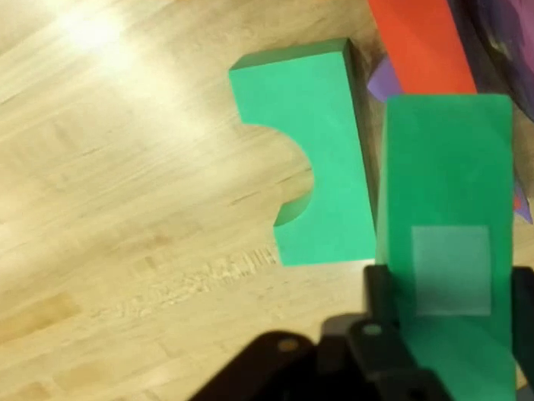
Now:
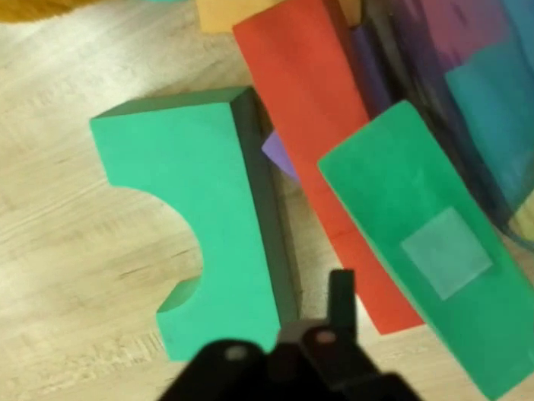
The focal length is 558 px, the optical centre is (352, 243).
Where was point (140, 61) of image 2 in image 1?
[257, 21]
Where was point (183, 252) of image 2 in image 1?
[286, 179]
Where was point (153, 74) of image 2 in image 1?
[267, 31]
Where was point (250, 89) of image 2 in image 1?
[348, 40]
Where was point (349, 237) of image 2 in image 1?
hidden
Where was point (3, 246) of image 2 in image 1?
[135, 182]
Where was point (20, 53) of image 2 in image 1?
[158, 19]
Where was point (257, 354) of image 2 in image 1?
on the gripper
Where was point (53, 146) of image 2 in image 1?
[181, 96]
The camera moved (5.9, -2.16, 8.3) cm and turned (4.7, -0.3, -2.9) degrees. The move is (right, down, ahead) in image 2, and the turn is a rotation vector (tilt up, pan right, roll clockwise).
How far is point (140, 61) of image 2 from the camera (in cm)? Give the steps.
Match in image 1: (257, 21)
Lens distortion: small
Corrected for the turn = (257, 21) rotated by (-4.7, 0.3, 2.9) degrees = (273, 68)
Disparity in x = 273 - 140 = 133 px
Pixels from centre = 273 - 352 = -79 px
Depth = (focal length * move right - pixels from centre * move ahead) / disparity = (558 * 5.9 - (-79) * 8.3) / 133 = (3292.2 - (-655.7)) / 133 = 3947.9 / 133 = 29.7 cm
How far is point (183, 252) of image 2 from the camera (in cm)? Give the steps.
Match in image 1: (286, 179)
Lens distortion: small
Corrected for the turn = (286, 179) rotated by (-4.7, 0.3, 2.9) degrees = (292, 222)
Disparity in x = 292 - 183 = 109 px
Pixels from centre = 292 - 352 = -60 px
Depth = (focal length * move right - pixels from centre * move ahead) / disparity = (558 * 5.9 - (-60) * 8.3) / 109 = (3292.2 - (-498)) / 109 = 3790.2 / 109 = 34.8 cm
